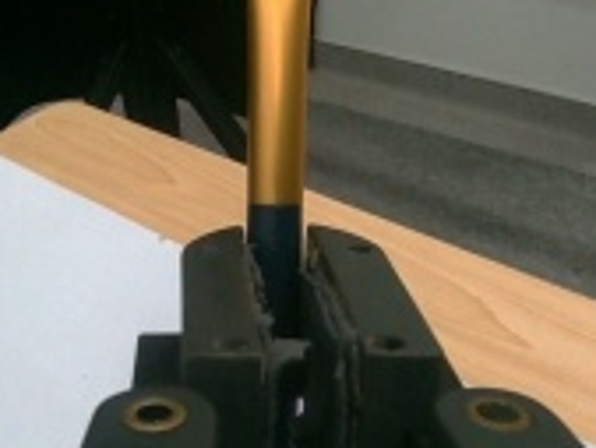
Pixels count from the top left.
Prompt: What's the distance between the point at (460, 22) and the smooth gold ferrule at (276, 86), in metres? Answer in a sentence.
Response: A string stretched from the point at (460, 22) to the smooth gold ferrule at (276, 86) would measure 1.654 m.

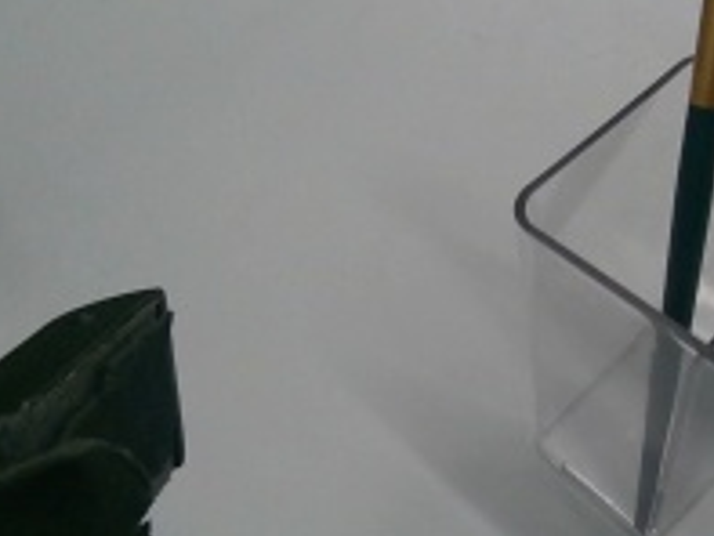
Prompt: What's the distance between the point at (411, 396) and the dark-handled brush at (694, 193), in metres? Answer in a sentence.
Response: A string stretched from the point at (411, 396) to the dark-handled brush at (694, 193) would measure 0.110 m.

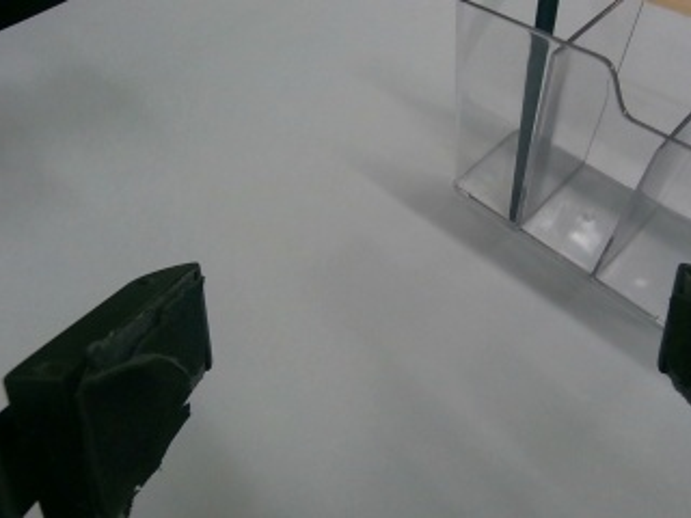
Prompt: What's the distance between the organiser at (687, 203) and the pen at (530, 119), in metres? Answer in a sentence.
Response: A string stretched from the organiser at (687, 203) to the pen at (530, 119) would measure 0.059 m.

